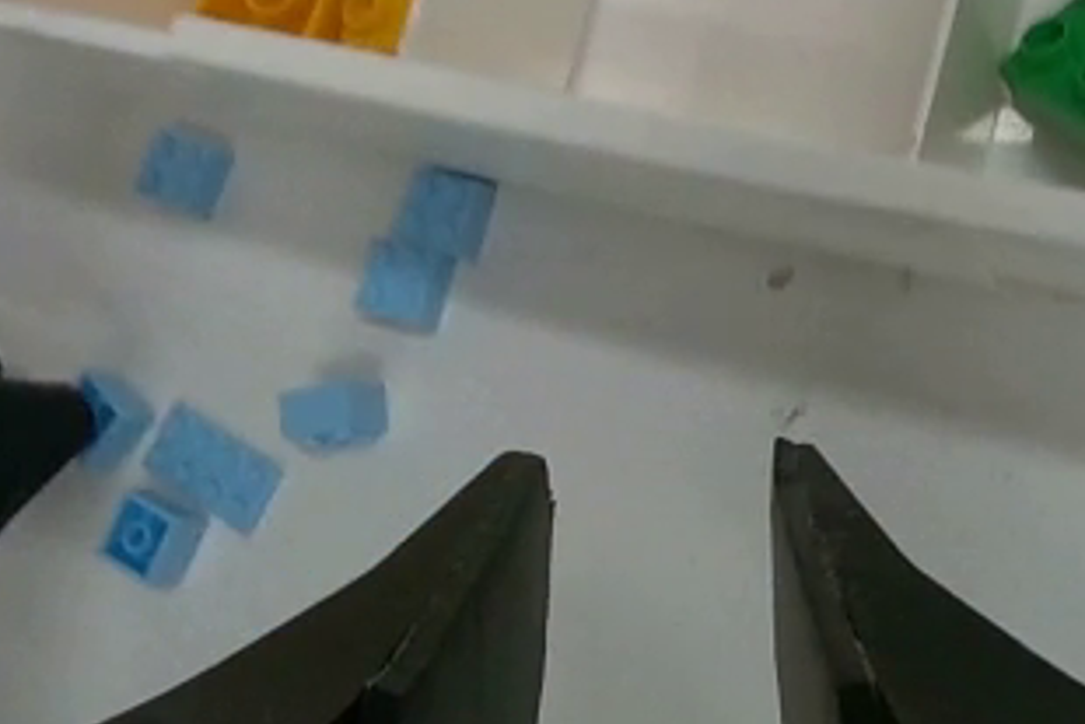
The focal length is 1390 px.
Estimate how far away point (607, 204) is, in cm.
28.4
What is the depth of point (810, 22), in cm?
27.4
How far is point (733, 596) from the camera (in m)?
0.263
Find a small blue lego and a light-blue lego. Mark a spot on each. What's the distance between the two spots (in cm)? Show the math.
Small blue lego: pixel (190, 159), depth ≈ 30.7 cm
Light-blue lego: pixel (446, 204), depth ≈ 28.2 cm
Gap across the image ≈ 6.3 cm
Depth gap = 30.7 - 28.2 = 2.5 cm
Total distance = √(gap across the image² + depth gap²) = √(6.3² + 2.5²) = 6.8 cm
